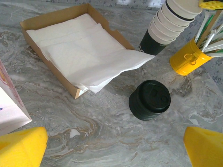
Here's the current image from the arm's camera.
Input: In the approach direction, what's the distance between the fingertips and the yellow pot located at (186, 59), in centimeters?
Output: 37.1 centimeters
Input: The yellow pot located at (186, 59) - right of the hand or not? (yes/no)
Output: yes
